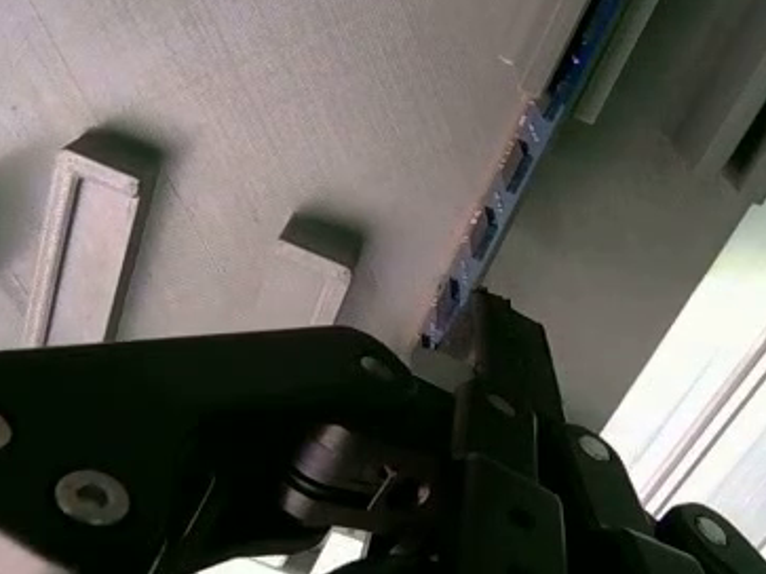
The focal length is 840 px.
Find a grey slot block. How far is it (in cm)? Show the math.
Pixel: (104, 182)
Edge pixels: (44, 235), (135, 253)
Apparent size = √((135 − 44)² + (253 − 235)²) = 93 px
True size ≈ 1.9 cm
Depth = focal length × true size ÷ apparent size = 840 × 1.9 ÷ 93 = 17.2 cm
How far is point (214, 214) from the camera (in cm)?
18.6
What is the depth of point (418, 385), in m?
0.120
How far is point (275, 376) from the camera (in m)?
0.105
